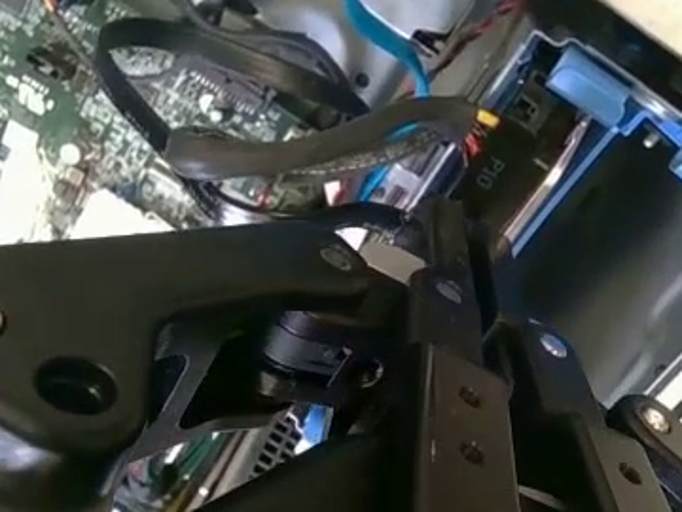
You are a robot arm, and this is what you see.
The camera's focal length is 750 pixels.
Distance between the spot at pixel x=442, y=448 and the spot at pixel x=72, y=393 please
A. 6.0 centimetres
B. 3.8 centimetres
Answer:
B
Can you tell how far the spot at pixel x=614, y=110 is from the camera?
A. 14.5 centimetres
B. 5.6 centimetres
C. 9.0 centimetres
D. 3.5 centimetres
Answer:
A
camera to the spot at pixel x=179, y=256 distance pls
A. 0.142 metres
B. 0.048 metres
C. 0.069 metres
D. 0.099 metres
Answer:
D
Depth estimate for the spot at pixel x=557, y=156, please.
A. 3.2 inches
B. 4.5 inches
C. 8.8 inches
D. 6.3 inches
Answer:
D
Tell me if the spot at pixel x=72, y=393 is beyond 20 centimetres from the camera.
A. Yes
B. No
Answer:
B
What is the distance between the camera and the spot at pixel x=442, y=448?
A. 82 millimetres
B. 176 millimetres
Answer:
A
